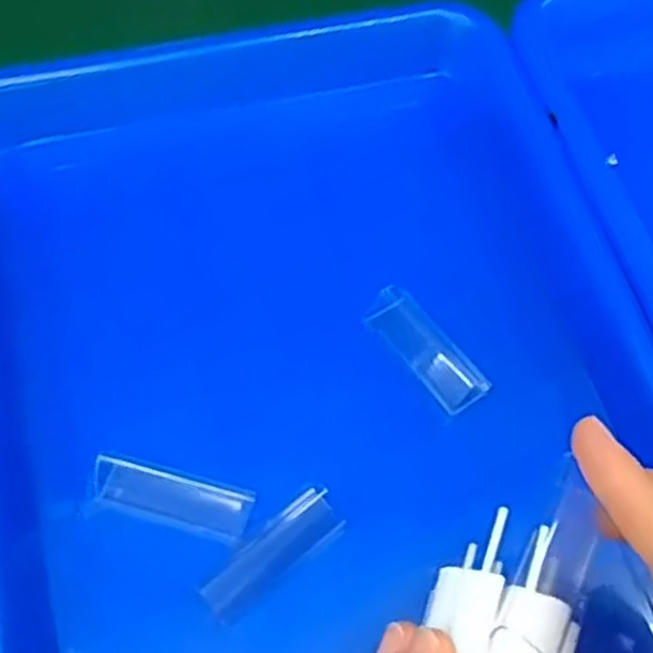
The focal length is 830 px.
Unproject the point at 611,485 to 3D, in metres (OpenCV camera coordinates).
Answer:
(0.071, 0.040, 0.200)

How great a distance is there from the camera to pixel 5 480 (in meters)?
0.288

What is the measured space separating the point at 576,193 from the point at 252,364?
0.147 meters

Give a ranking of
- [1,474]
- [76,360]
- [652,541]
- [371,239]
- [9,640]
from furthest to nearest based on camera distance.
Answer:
[371,239] → [76,360] → [1,474] → [9,640] → [652,541]

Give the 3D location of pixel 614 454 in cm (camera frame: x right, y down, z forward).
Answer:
(7.3, 3.3, 20.4)

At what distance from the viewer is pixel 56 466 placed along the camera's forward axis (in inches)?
11.91

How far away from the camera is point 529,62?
1.187ft

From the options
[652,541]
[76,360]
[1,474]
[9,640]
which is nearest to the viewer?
[652,541]

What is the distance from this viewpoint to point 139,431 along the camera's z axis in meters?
0.317

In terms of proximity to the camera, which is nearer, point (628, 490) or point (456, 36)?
point (628, 490)

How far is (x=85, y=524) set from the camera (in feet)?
0.966

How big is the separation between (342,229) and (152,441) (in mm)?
123

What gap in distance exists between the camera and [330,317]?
0.350 metres

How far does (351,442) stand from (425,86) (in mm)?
163

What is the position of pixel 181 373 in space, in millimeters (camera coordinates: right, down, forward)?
(-58, 20, 336)

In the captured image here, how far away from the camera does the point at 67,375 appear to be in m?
0.325

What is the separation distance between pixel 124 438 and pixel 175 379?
33mm

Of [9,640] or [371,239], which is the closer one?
[9,640]

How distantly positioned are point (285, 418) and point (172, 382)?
0.156ft

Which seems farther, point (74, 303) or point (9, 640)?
point (74, 303)

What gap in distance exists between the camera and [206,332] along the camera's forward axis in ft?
1.138

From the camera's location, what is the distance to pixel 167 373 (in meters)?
0.335

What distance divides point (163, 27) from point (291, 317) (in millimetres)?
1446
